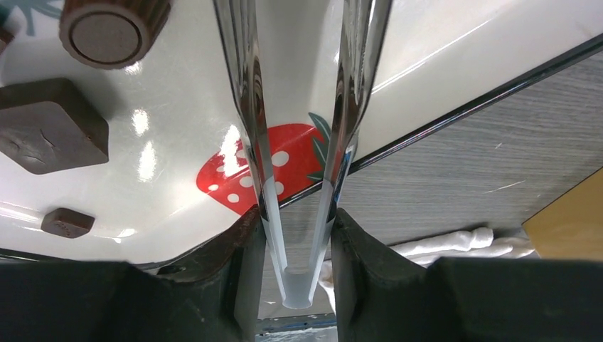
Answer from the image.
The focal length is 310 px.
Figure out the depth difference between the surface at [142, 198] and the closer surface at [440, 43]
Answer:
57 mm
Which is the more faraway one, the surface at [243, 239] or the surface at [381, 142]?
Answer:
the surface at [381, 142]
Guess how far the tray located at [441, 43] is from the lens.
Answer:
96 mm
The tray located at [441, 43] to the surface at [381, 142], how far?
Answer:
41 mm
